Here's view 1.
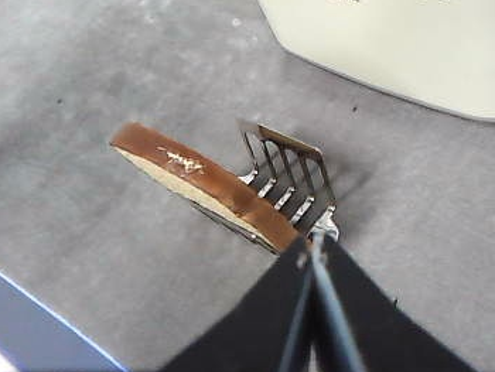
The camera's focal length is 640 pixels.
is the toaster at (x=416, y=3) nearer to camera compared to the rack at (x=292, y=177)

yes

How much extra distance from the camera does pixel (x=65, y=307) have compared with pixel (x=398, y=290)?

9.1 centimetres

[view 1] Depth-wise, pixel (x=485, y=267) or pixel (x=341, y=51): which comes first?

pixel (x=485, y=267)

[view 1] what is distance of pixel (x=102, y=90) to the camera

62.7 centimetres

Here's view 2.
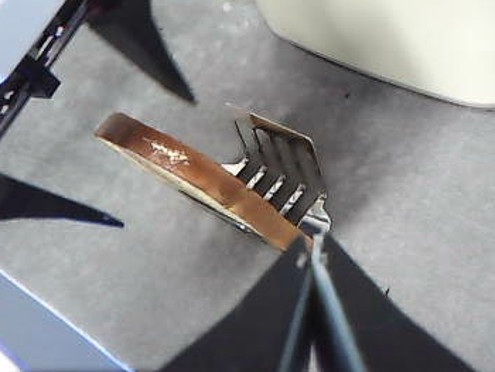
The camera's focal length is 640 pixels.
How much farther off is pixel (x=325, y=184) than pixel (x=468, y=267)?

6.7 centimetres

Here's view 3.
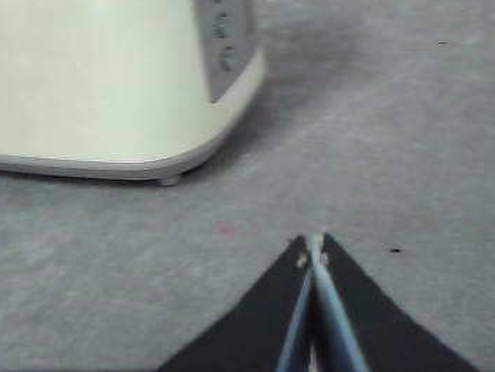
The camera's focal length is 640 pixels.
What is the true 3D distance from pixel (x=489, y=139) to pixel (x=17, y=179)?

28.8 centimetres

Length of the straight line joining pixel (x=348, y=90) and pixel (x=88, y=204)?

19.1 centimetres

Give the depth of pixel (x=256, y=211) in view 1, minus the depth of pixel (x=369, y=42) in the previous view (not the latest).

-8.0 centimetres

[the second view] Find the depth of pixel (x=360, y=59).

46.9 centimetres

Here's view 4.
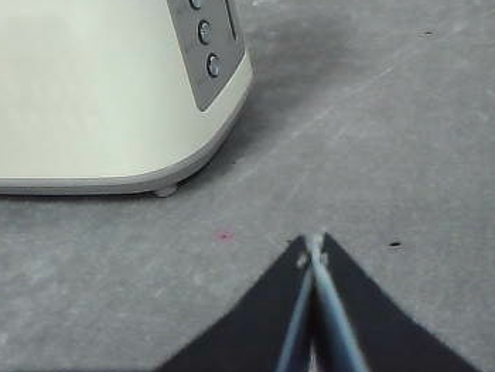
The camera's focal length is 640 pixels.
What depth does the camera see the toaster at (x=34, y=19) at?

30.8 centimetres

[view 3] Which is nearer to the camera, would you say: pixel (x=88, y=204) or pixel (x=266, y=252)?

pixel (x=266, y=252)

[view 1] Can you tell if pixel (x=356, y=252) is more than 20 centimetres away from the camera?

yes

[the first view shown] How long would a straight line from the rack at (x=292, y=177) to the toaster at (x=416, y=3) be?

17.4 centimetres

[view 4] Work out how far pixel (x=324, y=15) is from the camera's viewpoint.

55.2 centimetres

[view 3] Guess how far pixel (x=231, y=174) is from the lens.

38.1 centimetres

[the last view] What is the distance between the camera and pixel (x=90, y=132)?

34.5 centimetres

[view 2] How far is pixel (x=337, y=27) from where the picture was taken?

44.5 centimetres

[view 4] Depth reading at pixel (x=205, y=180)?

38.6 centimetres

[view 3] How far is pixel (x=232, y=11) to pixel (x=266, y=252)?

14.2 centimetres

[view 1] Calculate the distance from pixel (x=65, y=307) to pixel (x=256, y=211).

22.7 centimetres

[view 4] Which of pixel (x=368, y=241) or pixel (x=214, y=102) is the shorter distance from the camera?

pixel (x=368, y=241)

